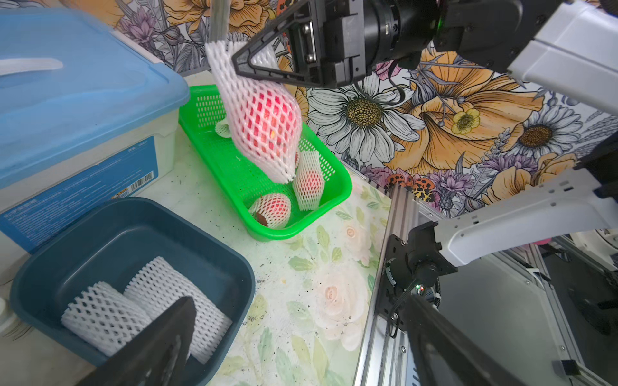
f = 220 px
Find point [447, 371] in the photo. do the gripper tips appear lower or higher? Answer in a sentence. In the photo, the gripper tips appear higher than point [447, 371].
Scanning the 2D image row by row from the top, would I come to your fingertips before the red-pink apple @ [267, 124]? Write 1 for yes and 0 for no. 0.
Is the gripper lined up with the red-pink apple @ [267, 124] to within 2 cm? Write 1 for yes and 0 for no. 0
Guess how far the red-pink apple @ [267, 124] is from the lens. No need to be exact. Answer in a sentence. The distance from the camera to the red-pink apple @ [267, 124] is 20 cm.
